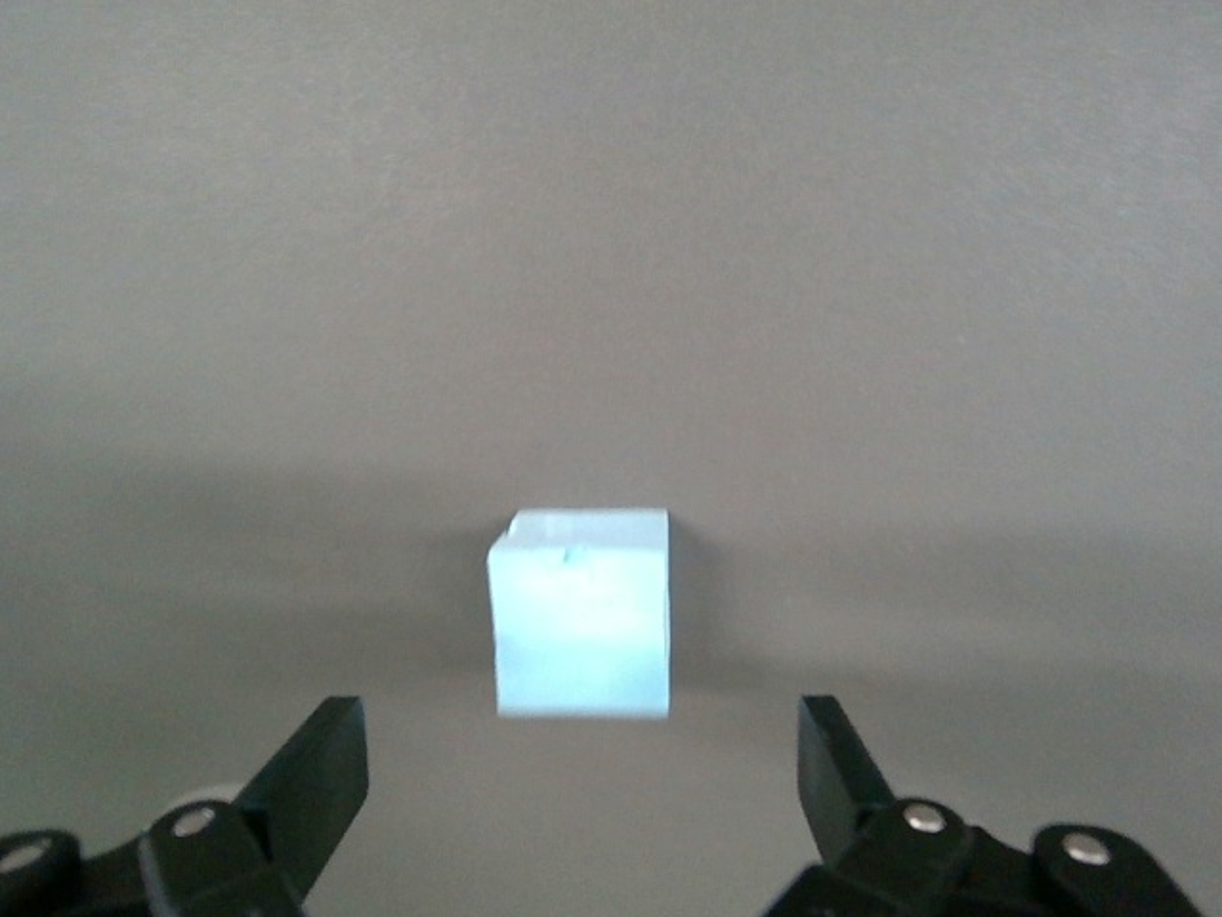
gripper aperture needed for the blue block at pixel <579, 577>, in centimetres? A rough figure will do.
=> 6
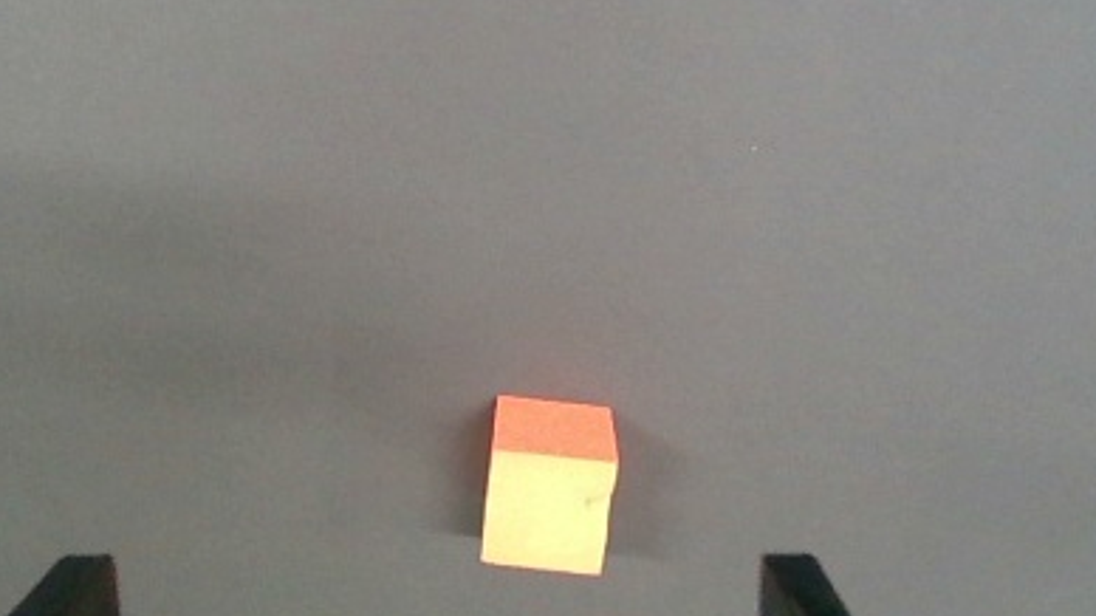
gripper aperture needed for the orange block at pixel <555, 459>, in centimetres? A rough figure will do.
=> 6
